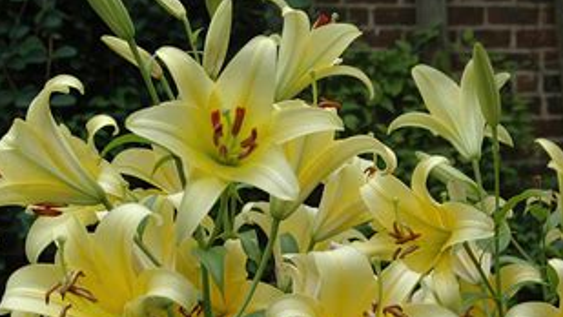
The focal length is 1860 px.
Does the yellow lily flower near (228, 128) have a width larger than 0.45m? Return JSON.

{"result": false}

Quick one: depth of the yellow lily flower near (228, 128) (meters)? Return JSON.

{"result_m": 2.08}

